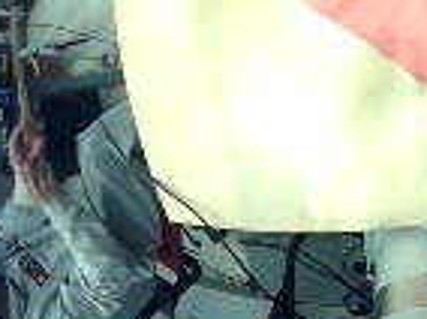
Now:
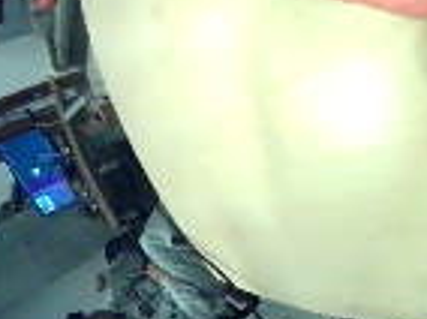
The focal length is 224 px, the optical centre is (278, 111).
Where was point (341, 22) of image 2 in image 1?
[334, 32]
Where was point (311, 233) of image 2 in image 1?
[288, 141]
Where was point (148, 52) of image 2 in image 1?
[201, 11]
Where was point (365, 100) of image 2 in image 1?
[336, 65]
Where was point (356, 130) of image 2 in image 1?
[329, 78]
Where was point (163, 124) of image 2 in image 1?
[190, 64]
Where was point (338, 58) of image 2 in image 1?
[329, 46]
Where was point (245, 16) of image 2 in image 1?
[290, 15]
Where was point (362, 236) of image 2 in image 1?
[320, 139]
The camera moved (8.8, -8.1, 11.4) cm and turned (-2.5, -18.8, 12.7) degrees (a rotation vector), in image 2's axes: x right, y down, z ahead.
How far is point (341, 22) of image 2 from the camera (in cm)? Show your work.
Match in image 1: (334, 32)
Lens distortion: too large to triangulate
Depth by eye ≈ 9.7 cm
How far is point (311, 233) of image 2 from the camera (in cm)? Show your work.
Match in image 1: (288, 141)
Lens distortion: too large to triangulate
Depth by eye ≈ 15.7 cm
